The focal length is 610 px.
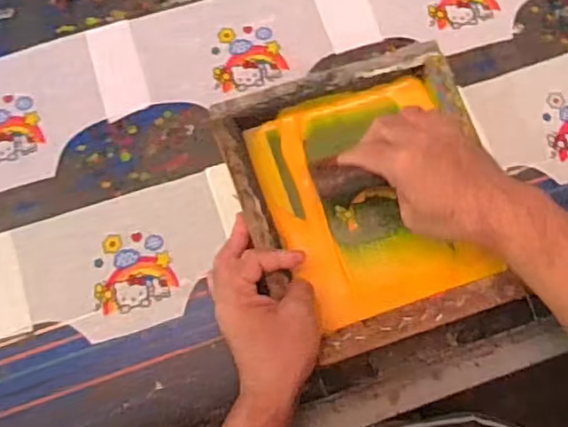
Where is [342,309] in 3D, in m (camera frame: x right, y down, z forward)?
(0.057, 0.093, 0.592)

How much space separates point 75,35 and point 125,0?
0.220ft

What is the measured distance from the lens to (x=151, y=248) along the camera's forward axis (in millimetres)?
635

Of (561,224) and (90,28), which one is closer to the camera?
(561,224)

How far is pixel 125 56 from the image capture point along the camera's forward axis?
2.277ft

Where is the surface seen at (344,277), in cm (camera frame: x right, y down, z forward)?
(6.0, 6.3, 60.5)

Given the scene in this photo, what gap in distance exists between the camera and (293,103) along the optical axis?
626 millimetres

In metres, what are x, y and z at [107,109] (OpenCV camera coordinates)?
(-0.185, -0.111, 0.682)

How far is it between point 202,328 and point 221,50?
29.8cm

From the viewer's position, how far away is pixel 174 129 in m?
0.668

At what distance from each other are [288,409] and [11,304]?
0.300 m

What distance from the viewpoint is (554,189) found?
607 millimetres

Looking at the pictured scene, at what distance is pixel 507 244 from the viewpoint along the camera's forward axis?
0.466 m

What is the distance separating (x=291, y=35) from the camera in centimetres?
68.6

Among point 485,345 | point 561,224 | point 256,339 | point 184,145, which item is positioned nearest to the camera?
point 561,224

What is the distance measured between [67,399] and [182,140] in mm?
274

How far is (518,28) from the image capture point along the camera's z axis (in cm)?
65.8

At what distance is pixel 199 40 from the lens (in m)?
0.689

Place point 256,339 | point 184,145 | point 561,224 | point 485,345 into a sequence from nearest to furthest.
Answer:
point 561,224 < point 256,339 < point 485,345 < point 184,145

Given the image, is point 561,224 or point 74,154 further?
point 74,154

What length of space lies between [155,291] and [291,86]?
0.799 feet

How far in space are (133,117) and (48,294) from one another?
19.9 cm
